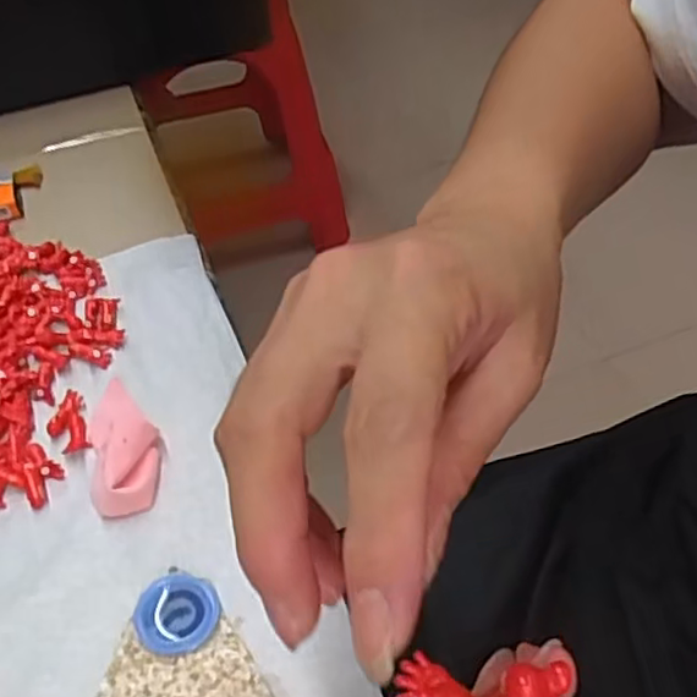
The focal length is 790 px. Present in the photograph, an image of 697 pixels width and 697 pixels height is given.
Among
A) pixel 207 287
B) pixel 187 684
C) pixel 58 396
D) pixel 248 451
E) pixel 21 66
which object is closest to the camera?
pixel 248 451

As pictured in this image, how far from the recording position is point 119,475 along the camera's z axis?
0.316 m

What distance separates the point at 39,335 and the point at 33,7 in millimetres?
220

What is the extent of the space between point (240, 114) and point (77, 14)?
1195mm

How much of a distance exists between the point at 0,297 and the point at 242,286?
115.8cm

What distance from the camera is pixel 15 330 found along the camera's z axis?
38.4 cm

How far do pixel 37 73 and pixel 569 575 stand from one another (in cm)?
44.0

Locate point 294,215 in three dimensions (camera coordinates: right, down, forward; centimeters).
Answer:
(-9.7, -23.7, 141.5)

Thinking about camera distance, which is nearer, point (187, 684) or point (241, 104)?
point (187, 684)

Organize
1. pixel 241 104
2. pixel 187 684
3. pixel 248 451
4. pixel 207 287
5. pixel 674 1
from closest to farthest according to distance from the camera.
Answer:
pixel 248 451 → pixel 187 684 → pixel 674 1 → pixel 207 287 → pixel 241 104

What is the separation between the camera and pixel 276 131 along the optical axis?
1.711 m

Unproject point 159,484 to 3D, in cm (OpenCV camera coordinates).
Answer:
(-7.9, 5.7, 33.0)

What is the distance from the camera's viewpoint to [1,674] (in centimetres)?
28.2

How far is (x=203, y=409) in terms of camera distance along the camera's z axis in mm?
356

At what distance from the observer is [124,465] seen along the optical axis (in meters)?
0.317

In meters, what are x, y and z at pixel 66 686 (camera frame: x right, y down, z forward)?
(-0.100, 0.120, 0.279)

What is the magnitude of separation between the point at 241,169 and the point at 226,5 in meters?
1.139

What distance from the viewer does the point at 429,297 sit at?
6.37 inches

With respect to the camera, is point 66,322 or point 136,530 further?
point 66,322

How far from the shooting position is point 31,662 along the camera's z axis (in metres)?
0.284

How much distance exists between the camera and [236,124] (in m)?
1.640

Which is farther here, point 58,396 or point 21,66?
point 21,66

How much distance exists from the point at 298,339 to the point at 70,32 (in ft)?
1.362
